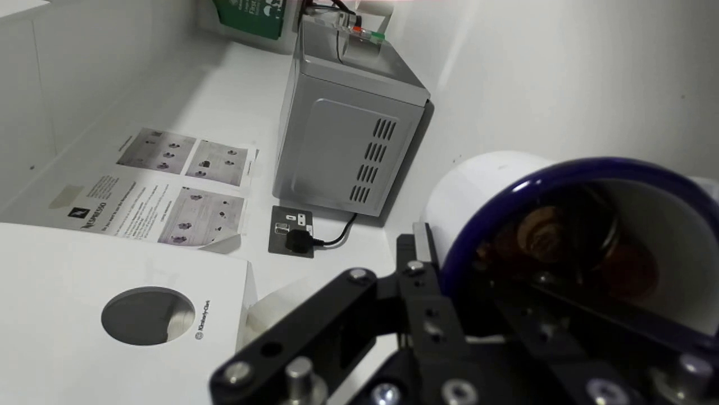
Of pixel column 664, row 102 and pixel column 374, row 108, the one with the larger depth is pixel column 374, row 108.
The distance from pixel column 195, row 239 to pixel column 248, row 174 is 9.9 in.
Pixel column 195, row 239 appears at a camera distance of 26.3 in.
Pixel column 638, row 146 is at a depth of 12.7 in.
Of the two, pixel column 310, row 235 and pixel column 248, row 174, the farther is pixel column 248, row 174.
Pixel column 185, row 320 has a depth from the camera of 15.8 in.
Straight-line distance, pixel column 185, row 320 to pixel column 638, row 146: 17.9 in.
